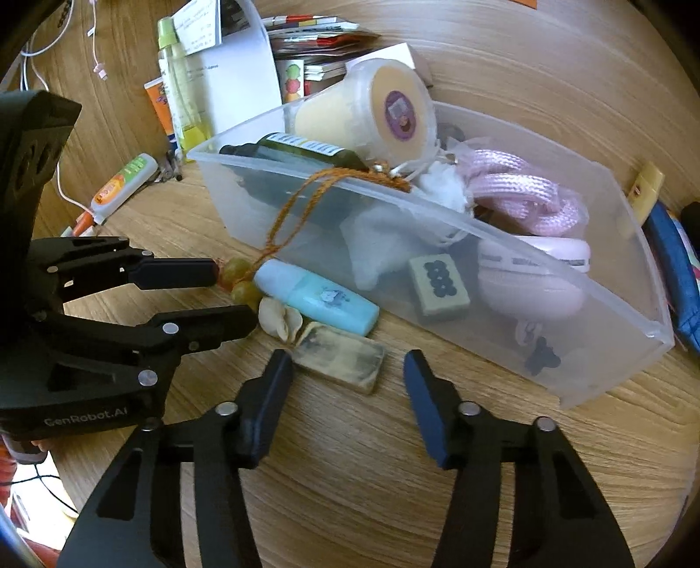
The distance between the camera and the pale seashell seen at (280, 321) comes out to 13.0 cm.
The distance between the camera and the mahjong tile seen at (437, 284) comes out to 10.3 cm.
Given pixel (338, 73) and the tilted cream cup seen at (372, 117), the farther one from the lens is pixel (338, 73).
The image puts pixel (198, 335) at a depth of 10.0 cm.
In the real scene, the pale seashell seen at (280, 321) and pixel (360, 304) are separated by 4.0 cm, point to point.
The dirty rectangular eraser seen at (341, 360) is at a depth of 11.8 cm.
